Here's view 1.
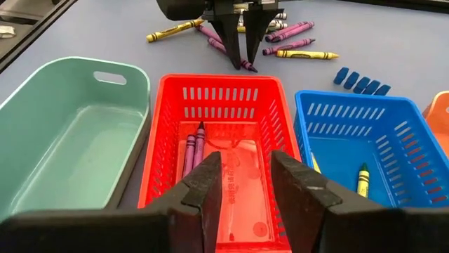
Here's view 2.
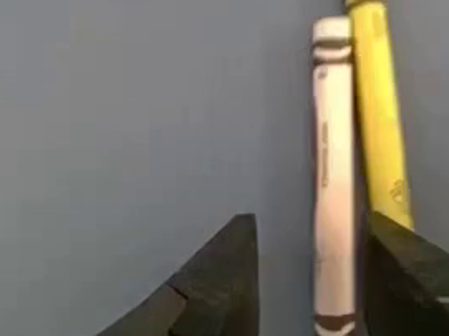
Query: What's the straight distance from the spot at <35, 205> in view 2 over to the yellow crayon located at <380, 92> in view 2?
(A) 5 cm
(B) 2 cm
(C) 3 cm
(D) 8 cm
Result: (D)
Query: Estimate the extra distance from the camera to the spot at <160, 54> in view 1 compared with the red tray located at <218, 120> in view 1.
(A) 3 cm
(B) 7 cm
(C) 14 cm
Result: (B)
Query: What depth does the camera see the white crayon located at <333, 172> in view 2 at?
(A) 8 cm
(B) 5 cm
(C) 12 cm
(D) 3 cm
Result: (C)
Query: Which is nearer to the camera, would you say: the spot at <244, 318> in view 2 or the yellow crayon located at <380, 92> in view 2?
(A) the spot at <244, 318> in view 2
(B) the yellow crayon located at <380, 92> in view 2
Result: (A)
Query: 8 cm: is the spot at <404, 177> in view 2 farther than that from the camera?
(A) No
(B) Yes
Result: (B)
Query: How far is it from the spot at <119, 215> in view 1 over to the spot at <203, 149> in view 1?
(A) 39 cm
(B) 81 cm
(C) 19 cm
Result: (C)
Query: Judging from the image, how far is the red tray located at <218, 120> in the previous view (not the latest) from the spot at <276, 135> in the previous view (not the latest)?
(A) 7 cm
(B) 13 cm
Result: (A)
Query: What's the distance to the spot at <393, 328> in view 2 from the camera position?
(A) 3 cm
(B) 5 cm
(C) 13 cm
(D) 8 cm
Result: (D)
